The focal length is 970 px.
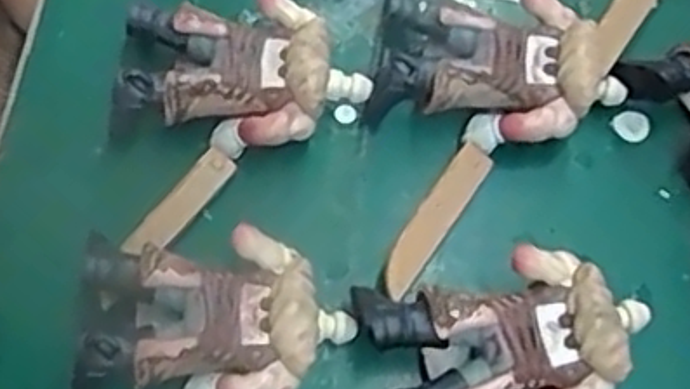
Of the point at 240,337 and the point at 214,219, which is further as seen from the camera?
the point at 214,219

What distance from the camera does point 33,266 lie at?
0.221m

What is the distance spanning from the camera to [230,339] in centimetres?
20.3

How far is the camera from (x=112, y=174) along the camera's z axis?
23.2 centimetres

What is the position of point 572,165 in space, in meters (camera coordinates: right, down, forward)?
(0.056, -0.007, 0.241)

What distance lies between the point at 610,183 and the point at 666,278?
26mm

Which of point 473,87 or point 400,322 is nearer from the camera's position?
point 400,322

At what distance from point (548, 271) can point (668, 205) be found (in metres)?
0.050

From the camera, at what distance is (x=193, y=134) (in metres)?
0.233

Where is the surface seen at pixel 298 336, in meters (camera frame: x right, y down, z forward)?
(-0.010, 0.029, 0.200)

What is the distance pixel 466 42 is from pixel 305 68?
0.041 metres

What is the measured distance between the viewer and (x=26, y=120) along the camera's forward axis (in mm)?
234

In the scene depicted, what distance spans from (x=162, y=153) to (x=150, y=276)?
42 millimetres

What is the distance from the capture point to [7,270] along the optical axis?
220 mm

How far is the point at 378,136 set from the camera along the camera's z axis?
0.240m

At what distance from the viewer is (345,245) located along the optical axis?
0.231 metres

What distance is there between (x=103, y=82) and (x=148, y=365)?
0.080 meters

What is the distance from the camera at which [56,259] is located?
223mm

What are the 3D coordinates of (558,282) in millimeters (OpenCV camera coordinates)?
(45, 18, 207)

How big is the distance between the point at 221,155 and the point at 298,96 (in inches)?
0.96

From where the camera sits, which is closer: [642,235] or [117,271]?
[117,271]
